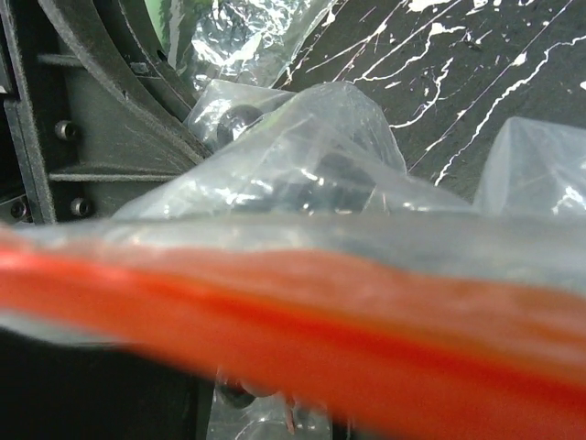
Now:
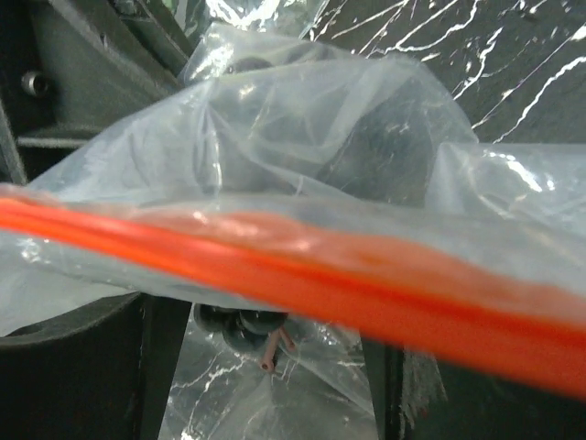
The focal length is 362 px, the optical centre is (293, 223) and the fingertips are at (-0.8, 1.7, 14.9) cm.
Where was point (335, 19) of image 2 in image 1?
[308, 56]
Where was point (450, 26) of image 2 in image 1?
[408, 57]
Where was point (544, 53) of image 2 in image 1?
[490, 77]
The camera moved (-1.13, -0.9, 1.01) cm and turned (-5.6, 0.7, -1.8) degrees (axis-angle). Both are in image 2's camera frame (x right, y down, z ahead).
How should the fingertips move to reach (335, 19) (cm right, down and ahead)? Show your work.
Match in image 1: (308, 56)
Lens distortion: small
With the camera's turn undone = (308, 56) rotated by (5.6, -0.7, 1.8) degrees = (310, 12)
Disparity in x = 310 - 335 = -25 px
Pixels from centre = 310 - 293 = 17 px
Depth = (focal length * move right - pixels from centre * move ahead) / disparity = (362 * (-1.13) - 17 * 1.01) / (-25) = (-409.06 - 17.17) / (-25) = -426.23 / (-25) = 17.0 cm
Right of the camera = (x - centre x) * depth / focal length = (335 - 293) * 17.0 / 362 = 2.0 cm
Down from the camera = (y - centre y) * depth / focal length = (19 - 223) * 17.0 / 362 = -9.6 cm
From the fingertips = (right, down, depth) - fingertips = (2.0, -9.6, 17.0) - (-0.8, 1.7, 14.9) = (2.8, -11.3, 2.1) cm
Between the fingers? no
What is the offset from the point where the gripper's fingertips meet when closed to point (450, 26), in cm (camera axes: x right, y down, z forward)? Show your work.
Match in image 1: (408, 57)
Lens distortion: small
With the camera's turn undone = (408, 57) rotated by (5.6, -0.7, 1.8) degrees = (415, 17)
Disparity in x = 415 - 450 = -35 px
Pixels from centre = 415 - 293 = 122 px
Depth = (focal length * move right - pixels from centre * move ahead) / disparity = (362 * (-1.13) - 122 * 1.01) / (-35) = (-409.06 - 123.22) / (-35) = -532.28 / (-35) = 15.2 cm
Right of the camera ≈ 6.7 cm
Down from the camera ≈ -8.4 cm
From the fingertips = (right, down, depth) - fingertips = (6.7, -8.4, 15.2) - (-0.8, 1.7, 14.9) = (7.5, -10.1, 0.3) cm
Between the fingers? no
